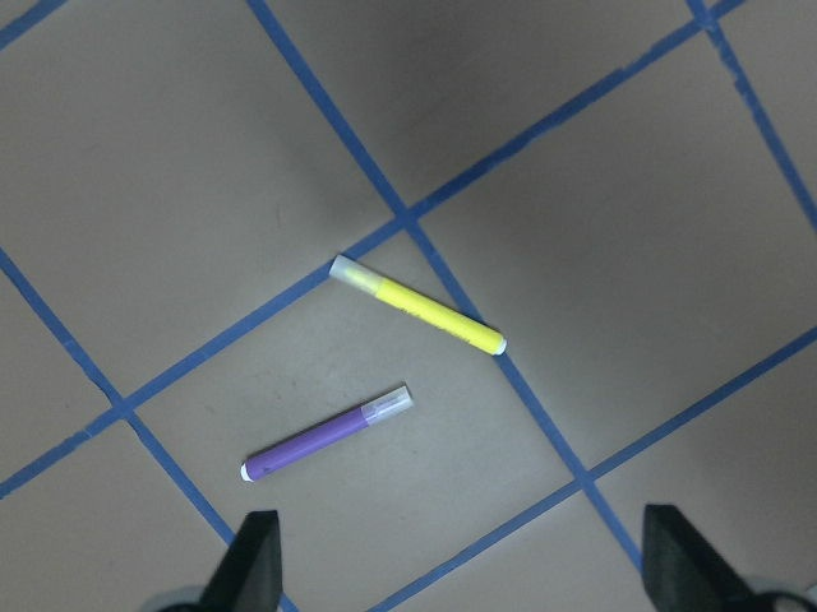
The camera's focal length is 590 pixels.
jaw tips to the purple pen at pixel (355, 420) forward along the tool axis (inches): 10.0
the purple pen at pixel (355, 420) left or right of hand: left
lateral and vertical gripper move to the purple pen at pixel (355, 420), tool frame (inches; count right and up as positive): [-2.1, -2.0]
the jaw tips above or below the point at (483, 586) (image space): above
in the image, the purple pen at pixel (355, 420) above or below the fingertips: above
